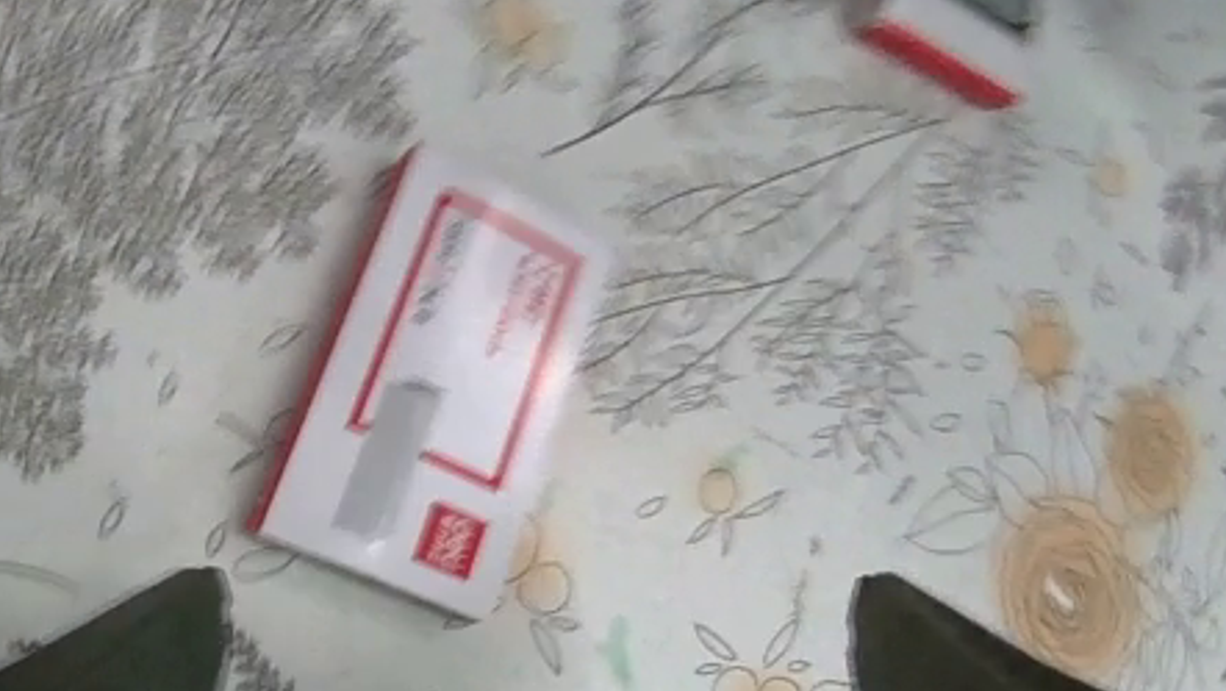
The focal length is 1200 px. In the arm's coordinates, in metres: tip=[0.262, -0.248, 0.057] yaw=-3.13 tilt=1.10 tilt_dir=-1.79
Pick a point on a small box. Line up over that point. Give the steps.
Small box: pixel (409, 473)
Spot straight below the gripper: (434, 606)
Error right in the image ~ -0.005 m
Error up in the image ~ 0.020 m
Image right, in the arm's axes = (cos(yaw), sin(yaw)) = (cos(-3.13), sin(-3.13)) = (-1.000, -0.012)
Image up, in the arm's axes = (-sin(yaw), cos(yaw)) = (0.012, -1.000)
Move = error right * image right + error up * image up = -0.005 * (-1.000, -0.012) + 0.020 * (0.012, -1.000) = (0.005, -0.020) m
New position = tip + move = (0.262, -0.248) + (0.005, -0.020) = (0.267, -0.268) m
Length of the move = sqrt(0.005**2 + (-0.020)**2) = 0.021 m
Lined up before moving (within 0.02 m)? 0.021 >= 0.02, so no
